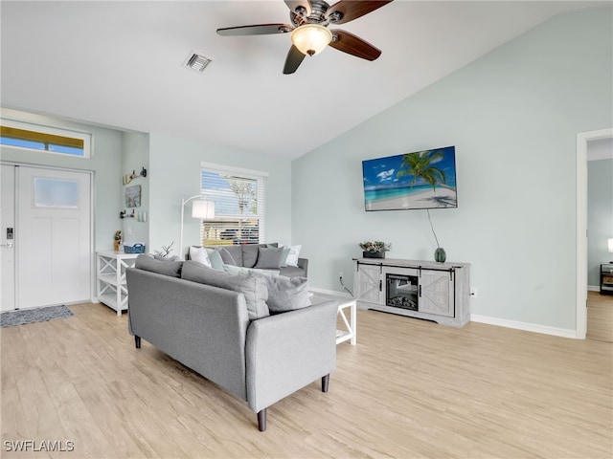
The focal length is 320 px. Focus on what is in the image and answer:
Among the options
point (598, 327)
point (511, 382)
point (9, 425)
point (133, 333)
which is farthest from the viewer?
point (598, 327)

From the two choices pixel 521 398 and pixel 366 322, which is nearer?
pixel 521 398

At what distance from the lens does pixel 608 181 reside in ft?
19.1

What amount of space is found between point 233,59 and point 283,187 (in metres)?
2.93

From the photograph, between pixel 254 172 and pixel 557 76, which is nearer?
pixel 557 76

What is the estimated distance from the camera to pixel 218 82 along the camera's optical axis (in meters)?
3.69

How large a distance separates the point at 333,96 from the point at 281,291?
315cm

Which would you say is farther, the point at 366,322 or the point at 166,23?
the point at 366,322

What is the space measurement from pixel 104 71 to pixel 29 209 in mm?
2620

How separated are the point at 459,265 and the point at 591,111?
6.76 ft

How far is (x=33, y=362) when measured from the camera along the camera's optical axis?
2771mm

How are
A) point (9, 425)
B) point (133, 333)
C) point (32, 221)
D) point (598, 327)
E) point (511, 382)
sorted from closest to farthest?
point (9, 425) → point (511, 382) → point (133, 333) → point (598, 327) → point (32, 221)

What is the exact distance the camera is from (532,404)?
2158 mm

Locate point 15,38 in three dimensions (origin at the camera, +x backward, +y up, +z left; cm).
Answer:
(-272, 161, 245)

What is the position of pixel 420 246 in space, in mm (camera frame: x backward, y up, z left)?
(-4516, -235, -1602)

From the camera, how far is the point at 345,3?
78.9 inches

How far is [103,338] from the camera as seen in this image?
3398mm

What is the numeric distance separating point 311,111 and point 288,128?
53 centimetres

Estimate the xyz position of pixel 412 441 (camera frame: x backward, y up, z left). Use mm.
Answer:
(-1781, -1171, -584)

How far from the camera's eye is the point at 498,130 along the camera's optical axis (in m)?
3.87

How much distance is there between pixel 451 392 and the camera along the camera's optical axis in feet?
7.54

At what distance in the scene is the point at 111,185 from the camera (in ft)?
16.9

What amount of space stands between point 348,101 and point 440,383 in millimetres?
3631
